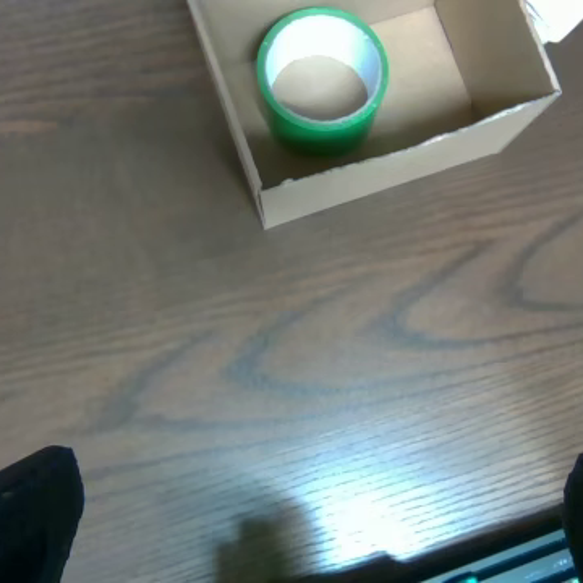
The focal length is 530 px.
Would the tape roll at x=318, y=31 remain out ahead of the end effector after it moves 20 cm forward?
=> Yes.
Along the tool's pointing axis, how far past the tip is the box at x=472, y=86? [centimetres] Use a full sentence.
=> The forward offset of the box at x=472, y=86 from the gripper's fingertips along the tool axis is 36.3 cm.
With depth held fixed, what translation aligns the gripper with the box at x=472, y=86? [centimetres] Use a full sentence.
=> To center the box at x=472, y=86 on the tool axis, the gripper moves 11.7 cm to the right and 3.7 cm up.
To have my jaws aim straight at the tape roll at x=318, y=31, which way in my camera view: up or down? Use a full sentence.
=> In the camera picture, the jaws need to travel toward the tape roll at x=318, y=31 by going up.
